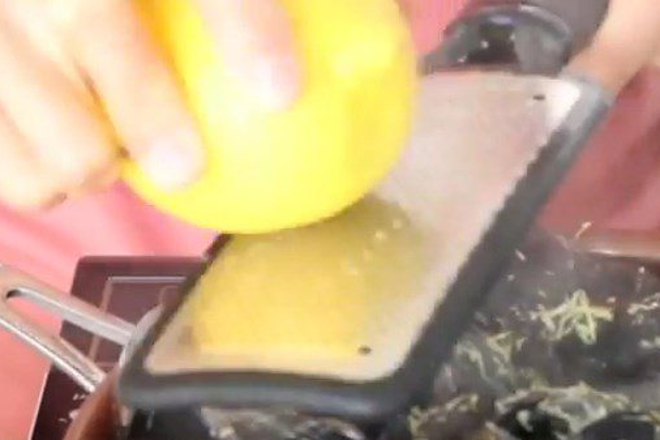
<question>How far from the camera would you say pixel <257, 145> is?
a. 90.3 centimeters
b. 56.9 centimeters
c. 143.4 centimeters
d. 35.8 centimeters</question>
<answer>b</answer>
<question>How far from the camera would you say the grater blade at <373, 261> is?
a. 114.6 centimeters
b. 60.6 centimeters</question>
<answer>b</answer>
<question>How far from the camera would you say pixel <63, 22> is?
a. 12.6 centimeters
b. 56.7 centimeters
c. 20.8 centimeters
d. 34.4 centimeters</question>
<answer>b</answer>
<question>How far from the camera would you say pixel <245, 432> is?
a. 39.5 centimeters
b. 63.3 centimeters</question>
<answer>b</answer>
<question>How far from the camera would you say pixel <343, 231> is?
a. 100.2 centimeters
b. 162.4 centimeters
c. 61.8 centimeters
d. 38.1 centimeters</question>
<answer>c</answer>
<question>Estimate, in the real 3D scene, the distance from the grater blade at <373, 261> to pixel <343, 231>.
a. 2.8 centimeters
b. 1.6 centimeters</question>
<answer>b</answer>
